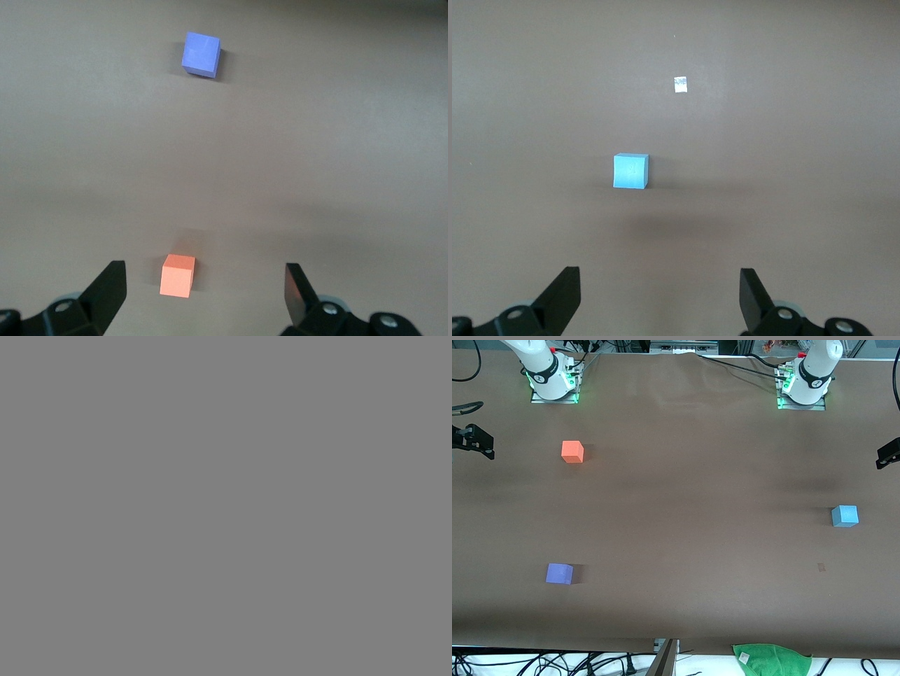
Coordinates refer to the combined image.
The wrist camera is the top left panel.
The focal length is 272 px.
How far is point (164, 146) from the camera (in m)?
0.574
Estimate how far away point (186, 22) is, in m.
0.538
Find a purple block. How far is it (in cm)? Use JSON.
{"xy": [201, 53], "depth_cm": 49.1}
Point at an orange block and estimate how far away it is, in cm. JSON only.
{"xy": [176, 275], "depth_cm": 55.6}
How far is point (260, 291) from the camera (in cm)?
62.2
